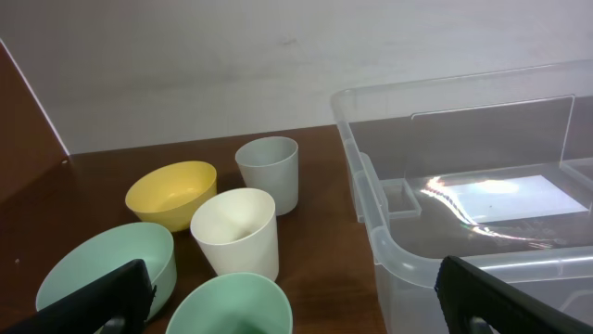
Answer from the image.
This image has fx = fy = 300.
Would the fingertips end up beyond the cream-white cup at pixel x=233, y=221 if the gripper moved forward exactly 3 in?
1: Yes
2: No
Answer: 2: No
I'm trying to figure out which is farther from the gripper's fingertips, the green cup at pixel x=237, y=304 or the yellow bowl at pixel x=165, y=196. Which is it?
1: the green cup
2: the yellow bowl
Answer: 2: the yellow bowl
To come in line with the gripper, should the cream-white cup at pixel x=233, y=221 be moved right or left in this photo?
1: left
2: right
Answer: 2: right
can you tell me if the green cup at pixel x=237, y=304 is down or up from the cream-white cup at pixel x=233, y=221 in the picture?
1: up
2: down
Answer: 2: down
